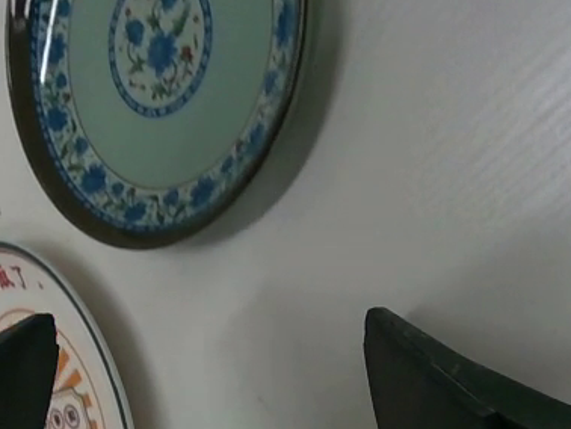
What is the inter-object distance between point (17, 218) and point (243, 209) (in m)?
0.145

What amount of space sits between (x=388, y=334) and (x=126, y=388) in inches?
5.96

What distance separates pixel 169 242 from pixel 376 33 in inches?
3.55

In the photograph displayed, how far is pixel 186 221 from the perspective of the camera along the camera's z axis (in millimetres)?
195

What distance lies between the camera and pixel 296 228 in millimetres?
187

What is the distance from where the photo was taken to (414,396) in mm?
109

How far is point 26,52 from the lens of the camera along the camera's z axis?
0.245 meters

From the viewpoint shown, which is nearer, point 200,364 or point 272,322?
point 272,322

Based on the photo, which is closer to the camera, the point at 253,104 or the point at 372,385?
the point at 372,385

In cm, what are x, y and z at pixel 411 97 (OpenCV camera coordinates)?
(3.3, -3.1, 16.3)

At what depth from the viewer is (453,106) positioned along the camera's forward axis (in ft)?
0.516

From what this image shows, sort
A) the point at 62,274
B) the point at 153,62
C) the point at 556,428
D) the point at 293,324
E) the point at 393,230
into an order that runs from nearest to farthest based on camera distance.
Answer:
1. the point at 556,428
2. the point at 393,230
3. the point at 293,324
4. the point at 153,62
5. the point at 62,274

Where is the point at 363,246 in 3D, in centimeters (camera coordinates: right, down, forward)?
(2.2, 1.0, 17.4)

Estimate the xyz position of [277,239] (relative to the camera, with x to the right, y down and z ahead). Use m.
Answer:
(-0.003, 0.008, 0.192)

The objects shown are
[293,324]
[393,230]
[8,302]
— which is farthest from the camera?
[8,302]

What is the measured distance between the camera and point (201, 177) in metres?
0.201

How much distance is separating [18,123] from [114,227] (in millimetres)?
68

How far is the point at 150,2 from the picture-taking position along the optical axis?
0.213 m

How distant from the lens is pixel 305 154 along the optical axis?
18.4cm

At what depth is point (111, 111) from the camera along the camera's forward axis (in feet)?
0.752

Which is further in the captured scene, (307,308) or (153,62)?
(153,62)

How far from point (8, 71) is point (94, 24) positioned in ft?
0.150

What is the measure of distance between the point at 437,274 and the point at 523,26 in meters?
0.064
